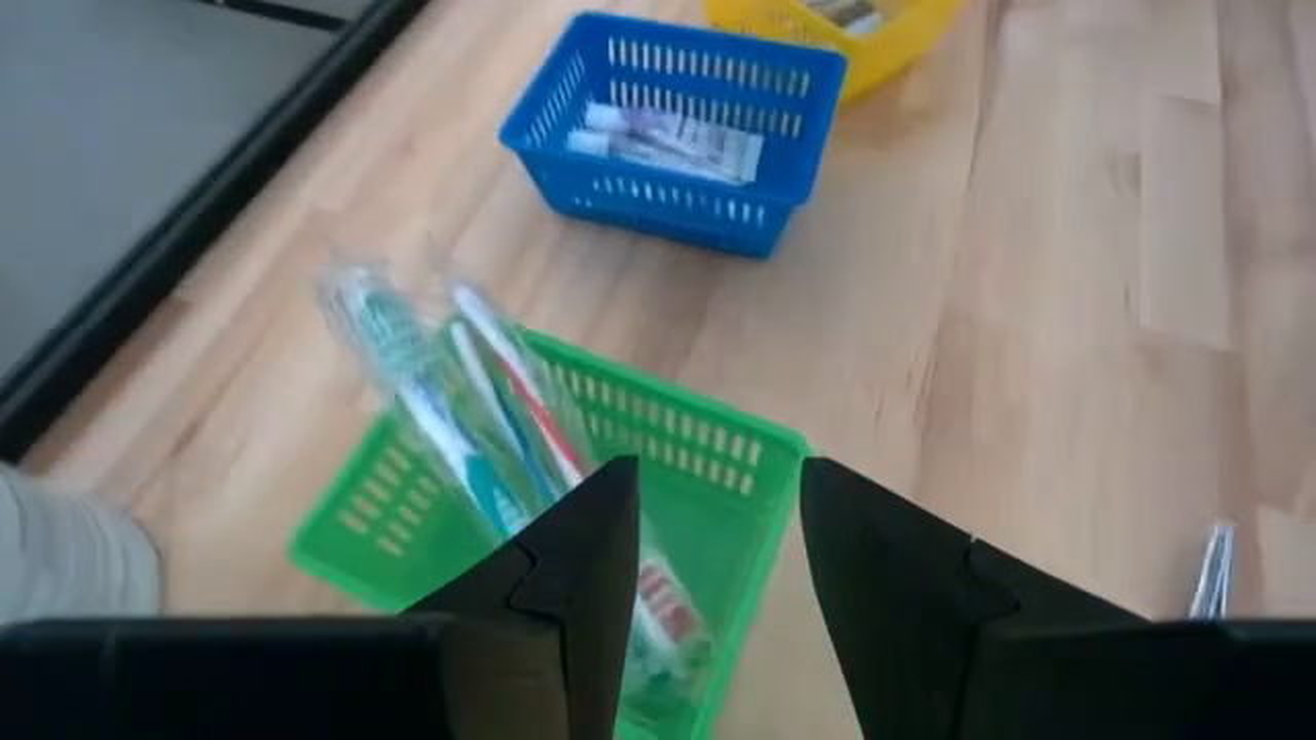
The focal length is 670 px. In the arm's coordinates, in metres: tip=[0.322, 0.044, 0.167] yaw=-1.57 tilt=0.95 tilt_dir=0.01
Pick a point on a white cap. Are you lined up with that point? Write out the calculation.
White cap: pixel (605, 116)
Spot straight below the gripper: (704, 662)
Offset right in the picture: about -0.047 m
Offset up in the picture: about 0.289 m
Picture right, in the arm's axes = (cos(yaw), sin(yaw)) = (cos(-1.57), sin(-1.57)) = (0.001, -1.000)
Picture up, in the arm's axes = (-sin(yaw), cos(yaw)) = (1.000, 0.001)
Move = offset right * picture right + offset up * picture up = -0.047 * (0.001, -1.000) + 0.289 * (1.000, 0.001) = (0.289, 0.047) m
Target = tip + move = (0.322, 0.044) + (0.289, 0.047) = (0.611, 0.091) m
Distance to move = sqrt(0.289^2 + 0.047^2) = 0.293 m
Lined up (within 0.02 m)? 0.293 >= 0.02, so no
